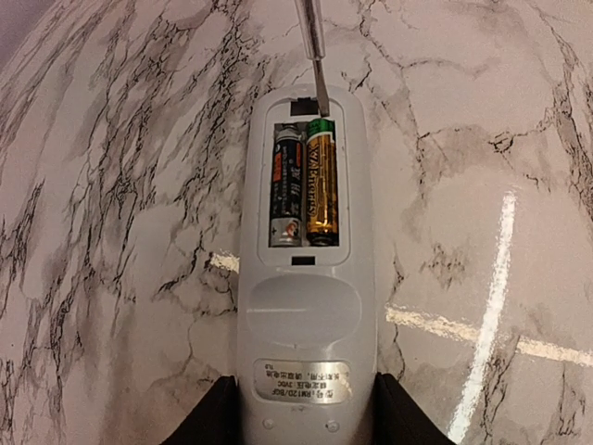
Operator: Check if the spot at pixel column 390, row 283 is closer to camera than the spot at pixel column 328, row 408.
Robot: No
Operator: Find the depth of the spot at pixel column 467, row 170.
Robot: 11.1 centimetres
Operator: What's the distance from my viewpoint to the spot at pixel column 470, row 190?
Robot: 10.9 centimetres
